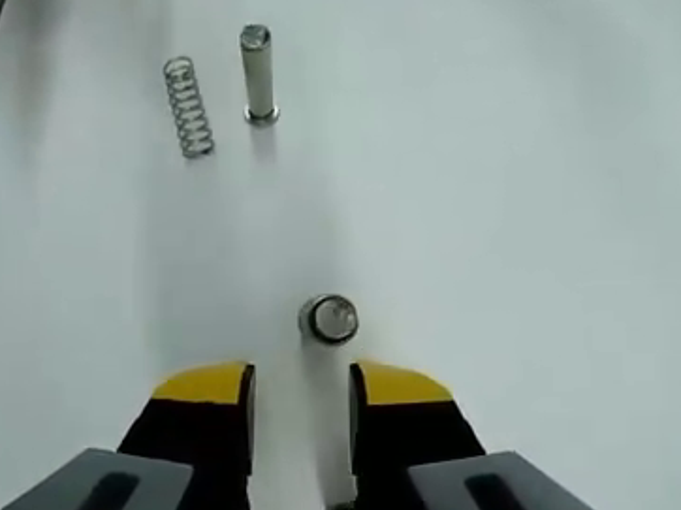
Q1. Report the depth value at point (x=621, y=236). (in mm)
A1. 198 millimetres

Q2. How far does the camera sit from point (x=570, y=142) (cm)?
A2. 20.3 centimetres

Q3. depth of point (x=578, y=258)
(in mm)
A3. 190 millimetres

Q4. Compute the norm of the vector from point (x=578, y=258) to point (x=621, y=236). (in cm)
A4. 4.3 centimetres

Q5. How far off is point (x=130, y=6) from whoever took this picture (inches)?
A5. 7.1 inches

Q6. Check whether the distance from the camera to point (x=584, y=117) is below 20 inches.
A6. yes

